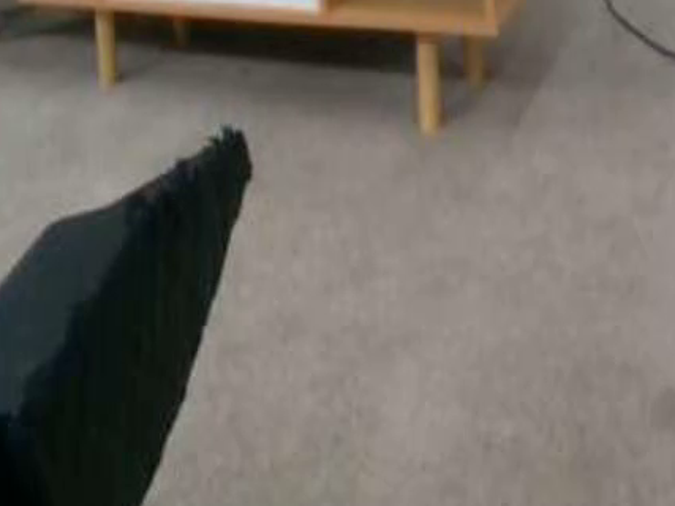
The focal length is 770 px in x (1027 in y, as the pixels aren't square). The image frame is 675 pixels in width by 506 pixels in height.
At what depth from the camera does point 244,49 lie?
164.8cm

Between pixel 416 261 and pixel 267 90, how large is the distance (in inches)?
22.46

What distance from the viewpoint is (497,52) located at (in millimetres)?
1433

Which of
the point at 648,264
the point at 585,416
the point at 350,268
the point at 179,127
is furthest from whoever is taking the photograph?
the point at 179,127

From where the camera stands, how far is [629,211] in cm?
100.0

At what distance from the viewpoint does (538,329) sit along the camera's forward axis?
0.877 m

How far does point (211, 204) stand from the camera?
0.378 feet

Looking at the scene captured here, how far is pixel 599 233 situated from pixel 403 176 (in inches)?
12.57

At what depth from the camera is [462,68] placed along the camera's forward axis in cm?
138.7

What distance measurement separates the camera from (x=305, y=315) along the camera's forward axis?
0.990 meters

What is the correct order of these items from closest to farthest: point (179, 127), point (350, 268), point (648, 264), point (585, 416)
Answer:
point (585, 416)
point (648, 264)
point (350, 268)
point (179, 127)

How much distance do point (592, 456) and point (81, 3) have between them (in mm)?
1155

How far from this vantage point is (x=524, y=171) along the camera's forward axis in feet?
3.689

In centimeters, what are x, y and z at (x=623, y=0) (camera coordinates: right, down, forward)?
(59.9, -39.8, 152.0)

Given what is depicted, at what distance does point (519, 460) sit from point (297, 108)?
0.781m

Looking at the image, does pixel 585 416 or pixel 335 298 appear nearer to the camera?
pixel 585 416

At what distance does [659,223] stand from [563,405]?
0.976 feet

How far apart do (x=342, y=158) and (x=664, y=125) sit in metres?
0.514

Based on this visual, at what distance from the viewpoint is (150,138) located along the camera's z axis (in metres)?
1.427

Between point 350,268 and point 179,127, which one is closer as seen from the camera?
point 350,268

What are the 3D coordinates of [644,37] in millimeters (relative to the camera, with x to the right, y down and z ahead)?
(563, -298, 1329)

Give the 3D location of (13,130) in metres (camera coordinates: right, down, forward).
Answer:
(-0.577, -0.174, 1.553)
